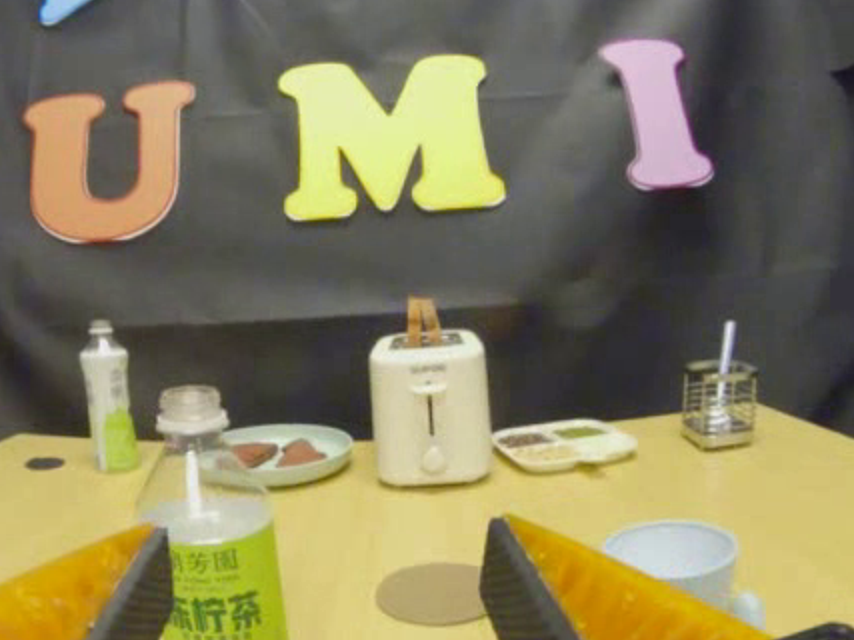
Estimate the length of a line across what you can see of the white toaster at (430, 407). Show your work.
Physical size ≈ 12.0 cm
Edges: (373, 412), (488, 403)
Size in the image = sqrt((488 - 373)^2 + (412 - 403)^2) = 115 px
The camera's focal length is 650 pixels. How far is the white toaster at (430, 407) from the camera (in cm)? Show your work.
Distance from the camera = focal length * physical size / size in the image = 650 * 12.0 / 115 = 67.8 cm
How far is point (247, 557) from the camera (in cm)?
23.5
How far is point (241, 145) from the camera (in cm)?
98.9
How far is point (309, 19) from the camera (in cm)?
100.4
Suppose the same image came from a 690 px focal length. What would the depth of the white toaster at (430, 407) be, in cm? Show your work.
Distance from the camera = focal length * physical size / size in the image = 690 * 12.0 / 115 = 72.0 cm
